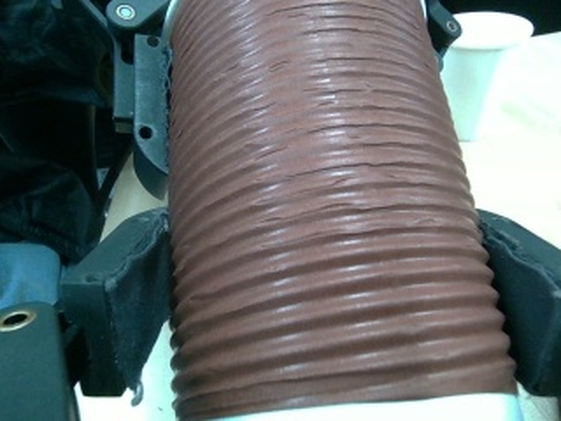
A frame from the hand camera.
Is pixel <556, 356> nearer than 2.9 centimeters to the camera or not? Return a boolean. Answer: False
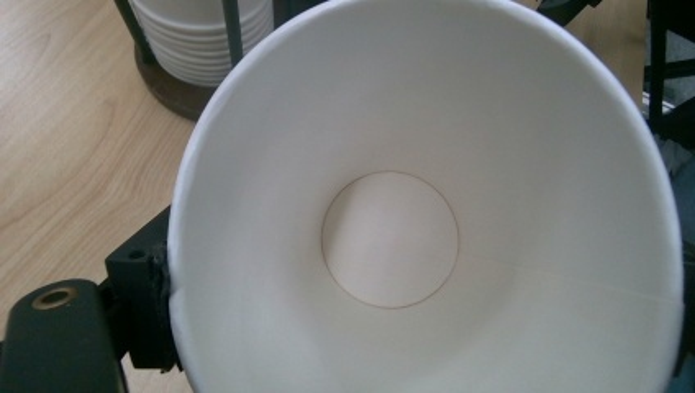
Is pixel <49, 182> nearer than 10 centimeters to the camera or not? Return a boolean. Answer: False
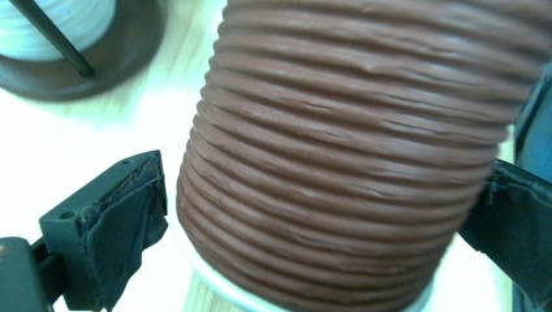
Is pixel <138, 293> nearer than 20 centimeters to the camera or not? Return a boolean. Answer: True
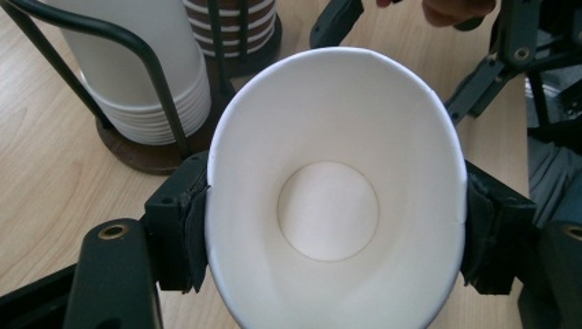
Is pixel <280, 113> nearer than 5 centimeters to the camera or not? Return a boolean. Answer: False
